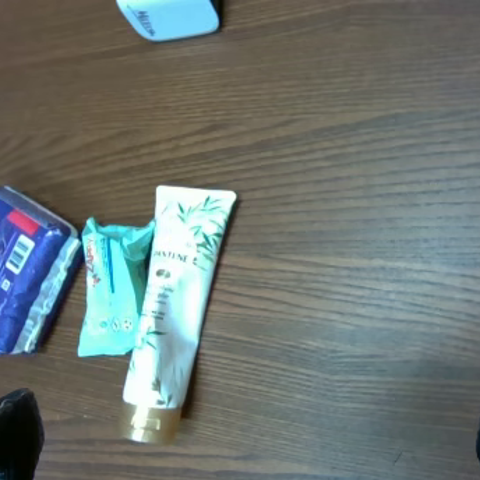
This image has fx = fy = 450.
(1) How far do I need to slide sideways to line up with the purple packet @ 7,260?
Solution: 9.0 inches left
(2) How big is the sideways gap from the hand to the teal packet @ 116,244, and which way?
Solution: 4.9 inches left
(3) Checking: how far is the purple packet @ 7,260 from my camera right now?
Solution: Approx. 16.1 inches
(4) 7 inches forward along the gripper axis — would that still leave it short of the teal packet @ 116,244?
Solution: Yes
